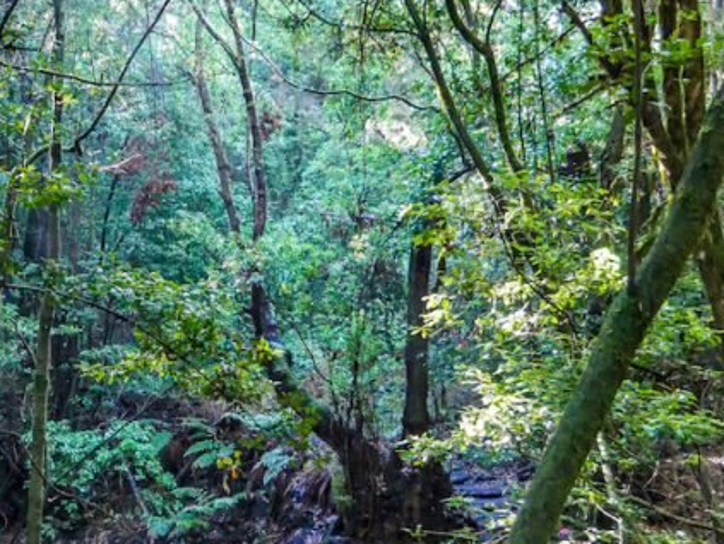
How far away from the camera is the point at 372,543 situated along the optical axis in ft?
62.7

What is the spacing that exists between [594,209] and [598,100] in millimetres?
6086

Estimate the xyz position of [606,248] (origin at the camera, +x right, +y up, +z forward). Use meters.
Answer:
(2.02, 0.17, 9.54)

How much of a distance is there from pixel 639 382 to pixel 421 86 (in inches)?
314

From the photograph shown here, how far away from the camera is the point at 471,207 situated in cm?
1092

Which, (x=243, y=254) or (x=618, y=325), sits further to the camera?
(x=243, y=254)

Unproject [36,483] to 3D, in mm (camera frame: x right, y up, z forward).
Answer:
(-4979, -3231, 15789)

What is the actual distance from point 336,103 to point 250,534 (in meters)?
9.48

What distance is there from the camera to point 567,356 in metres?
9.83

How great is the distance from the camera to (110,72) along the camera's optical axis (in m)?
16.4

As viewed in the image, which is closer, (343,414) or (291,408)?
(291,408)

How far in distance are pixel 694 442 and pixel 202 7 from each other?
54.8ft

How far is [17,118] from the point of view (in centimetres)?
884

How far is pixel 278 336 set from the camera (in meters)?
20.4

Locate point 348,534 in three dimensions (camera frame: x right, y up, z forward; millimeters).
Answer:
(-257, -4823, 19524)

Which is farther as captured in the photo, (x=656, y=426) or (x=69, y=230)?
(x=69, y=230)

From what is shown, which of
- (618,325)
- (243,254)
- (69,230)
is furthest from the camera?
(69,230)

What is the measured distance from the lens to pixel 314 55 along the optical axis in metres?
27.7

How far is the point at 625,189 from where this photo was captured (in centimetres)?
1415

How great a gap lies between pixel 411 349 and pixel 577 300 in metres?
9.12

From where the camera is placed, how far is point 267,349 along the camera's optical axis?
8.23m

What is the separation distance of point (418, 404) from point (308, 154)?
13587 mm

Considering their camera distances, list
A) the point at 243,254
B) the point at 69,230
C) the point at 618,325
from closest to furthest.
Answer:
the point at 618,325 → the point at 243,254 → the point at 69,230
